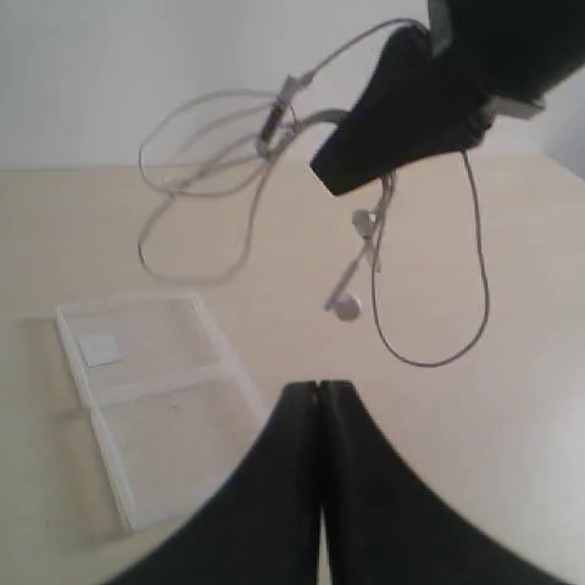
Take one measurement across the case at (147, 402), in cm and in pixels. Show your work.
Actual span ≈ 11.6 cm
Edges: (90, 422), (242, 371)
Apparent span = sqrt((242 - 90)^2 + (422 - 371)^2) = 160 px
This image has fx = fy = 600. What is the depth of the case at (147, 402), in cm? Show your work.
Depth = focal length * actual span / apparent span = 600 * 11.6 / 160 = 43.5 cm
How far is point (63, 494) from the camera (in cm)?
35.6
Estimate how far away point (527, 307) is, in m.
0.651
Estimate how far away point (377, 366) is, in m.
0.514
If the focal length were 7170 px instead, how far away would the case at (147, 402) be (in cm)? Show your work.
Depth = focal length * actual span / apparent span = 7170 * 11.6 / 160 = 519.8 cm
